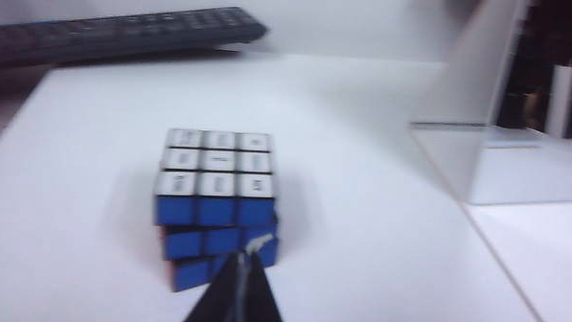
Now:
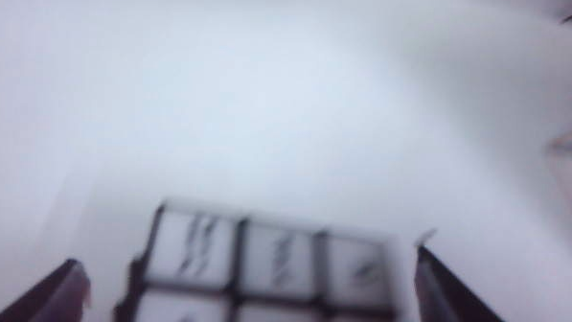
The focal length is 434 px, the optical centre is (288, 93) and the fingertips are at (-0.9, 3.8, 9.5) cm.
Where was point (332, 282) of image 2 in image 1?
[243, 144]
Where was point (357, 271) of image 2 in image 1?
[254, 141]
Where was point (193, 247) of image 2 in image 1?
[184, 138]
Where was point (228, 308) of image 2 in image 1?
[200, 151]
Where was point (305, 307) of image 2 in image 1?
[231, 150]
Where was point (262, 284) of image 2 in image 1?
[213, 145]
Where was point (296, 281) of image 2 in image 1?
[227, 144]
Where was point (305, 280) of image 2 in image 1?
[231, 144]
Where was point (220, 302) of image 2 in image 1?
[197, 150]
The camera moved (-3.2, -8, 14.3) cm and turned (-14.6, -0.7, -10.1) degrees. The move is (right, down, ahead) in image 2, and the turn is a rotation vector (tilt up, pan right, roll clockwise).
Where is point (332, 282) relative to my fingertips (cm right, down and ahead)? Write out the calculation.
In image 1: (243, 144)
Lens distortion: small
With the camera's turn undone = (243, 144) rotated by (14.6, 0.7, 10.1) degrees = (250, 25)
Parallax in y = 25 - 282 = -257 px
Pixels from centre = 25 - 93 = -68 px
Depth = (focal length × move down - pixels from centre × move ahead) / parallax = (434 × (-8) - (-68) × 14.3) / (-257) = (-3472 - (-972.4)) / (-257) = -2499.6 / (-257) = 9.7 cm
Right of the camera = (x - centre x) × depth / focal length = (332 - 288) × 9.7 / 434 = 1.0 cm
Down from the camera = (y - centre y) × depth / focal length = (282 - 93) × 9.7 / 434 = 4.2 cm
From the fingertips = (right, down, depth) - fingertips = (1.0, 4.2, 9.7) - (-0.9, 3.8, 9.5) = (1.9, 0.4, 0.2) cm
Would the fingertips close on that exact spot? yes
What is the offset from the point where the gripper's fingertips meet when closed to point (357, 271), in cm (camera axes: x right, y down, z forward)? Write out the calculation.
In image 1: (254, 141)
Lens distortion: small
With the camera's turn undone = (254, 141) rotated by (14.6, 0.7, 10.1) degrees = (261, 24)
Parallax in y = 24 - 271 = -247 px
Pixels from centre = 24 - 93 = -69 px
Depth = (focal length × move down - pixels from centre × move ahead) / parallax = (434 × (-8) - (-69) × 14.3) / (-247) = (-3472 - (-986.7)) / (-247) = -2485.3 / (-247) = 10.1 cm
Right of the camera = (x - centre x) × depth / focal length = (357 - 288) × 10.1 / 434 = 1.6 cm
Down from the camera = (y - centre y) × depth / focal length = (271 - 93) × 10.1 / 434 = 4.1 cm
From the fingertips = (right, down, depth) - fingertips = (1.6, 4.1, 10.1) - (-0.9, 3.8, 9.5) = (2.5, 0.3, 0.6) cm
Would the fingertips close on that exact spot? maybe
